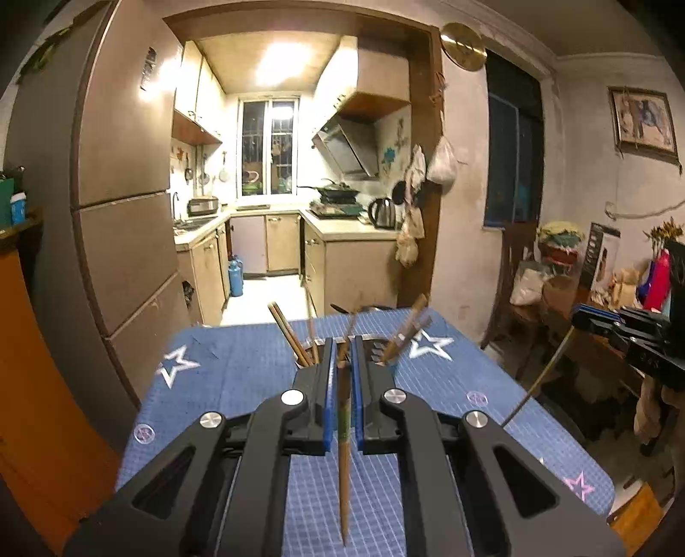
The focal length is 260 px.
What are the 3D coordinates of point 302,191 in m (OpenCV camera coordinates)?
(-0.552, -1.203, 3.272)

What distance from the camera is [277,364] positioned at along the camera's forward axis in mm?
542

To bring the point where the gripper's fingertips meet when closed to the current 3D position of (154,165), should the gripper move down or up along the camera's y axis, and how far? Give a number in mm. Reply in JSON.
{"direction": "up", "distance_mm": 467}

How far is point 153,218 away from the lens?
0.74 meters

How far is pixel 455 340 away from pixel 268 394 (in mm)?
478

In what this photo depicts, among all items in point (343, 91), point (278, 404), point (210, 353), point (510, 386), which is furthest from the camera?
point (343, 91)

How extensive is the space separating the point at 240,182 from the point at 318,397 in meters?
3.50

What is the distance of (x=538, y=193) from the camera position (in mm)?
1656

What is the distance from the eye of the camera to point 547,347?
58.11 inches

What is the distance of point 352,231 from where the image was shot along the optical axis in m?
1.61

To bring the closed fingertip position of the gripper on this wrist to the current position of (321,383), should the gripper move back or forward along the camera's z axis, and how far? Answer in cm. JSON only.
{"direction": "back", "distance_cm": 4.3}

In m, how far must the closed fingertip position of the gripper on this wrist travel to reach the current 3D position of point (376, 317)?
0.63

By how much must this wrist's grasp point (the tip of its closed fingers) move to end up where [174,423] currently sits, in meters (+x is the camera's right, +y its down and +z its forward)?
(-0.304, 0.216, 0.218)

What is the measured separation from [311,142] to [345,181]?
0.85 metres

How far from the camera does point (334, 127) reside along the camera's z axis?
1.99 m

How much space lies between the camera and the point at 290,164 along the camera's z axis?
317.6 cm

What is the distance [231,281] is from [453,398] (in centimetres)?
247.3

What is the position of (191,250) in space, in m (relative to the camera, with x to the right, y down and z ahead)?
(-0.913, -0.200, 1.366)

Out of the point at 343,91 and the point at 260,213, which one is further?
the point at 260,213

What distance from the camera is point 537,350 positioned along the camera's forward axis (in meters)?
1.57

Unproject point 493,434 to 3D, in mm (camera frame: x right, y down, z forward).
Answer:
(40, 40, 53)

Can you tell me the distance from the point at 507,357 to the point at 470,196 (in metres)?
1.18

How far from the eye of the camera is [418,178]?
1314 millimetres

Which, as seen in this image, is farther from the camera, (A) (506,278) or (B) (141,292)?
(A) (506,278)

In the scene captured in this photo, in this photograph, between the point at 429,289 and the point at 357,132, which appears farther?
the point at 357,132

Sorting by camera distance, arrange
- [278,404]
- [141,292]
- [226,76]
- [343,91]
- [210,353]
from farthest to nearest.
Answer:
[226,76] > [343,91] > [141,292] > [210,353] > [278,404]

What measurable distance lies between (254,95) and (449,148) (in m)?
2.77
